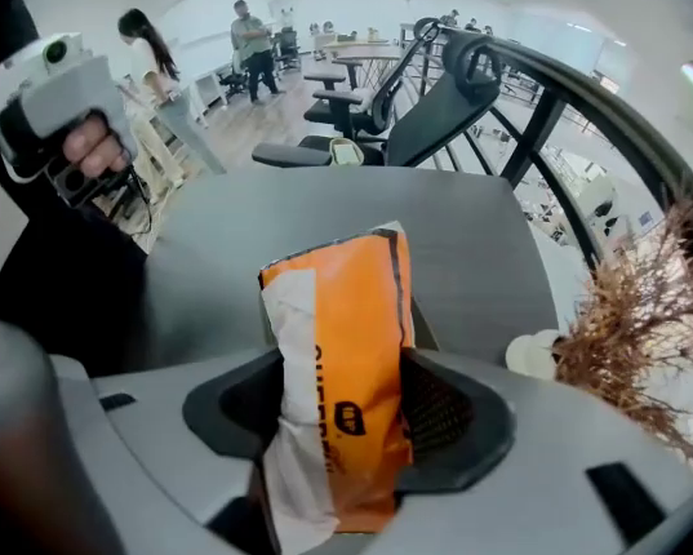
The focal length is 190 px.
- nearer to lens (the tissue pack near (x=340, y=354) / point (x=341, y=205)): the tissue pack near (x=340, y=354)
- measured depth of point (x=301, y=354): 79 mm
- camera range to point (x=284, y=324): 79 mm
- point (x=323, y=421) depth (from camera): 80 mm
- point (x=466, y=324) camera range: 231 mm
- viewer distance to point (x=444, y=209): 299 mm
- point (x=385, y=123) range from camera: 1044 mm
- point (x=301, y=354) distance from point (x=466, y=324): 234 mm
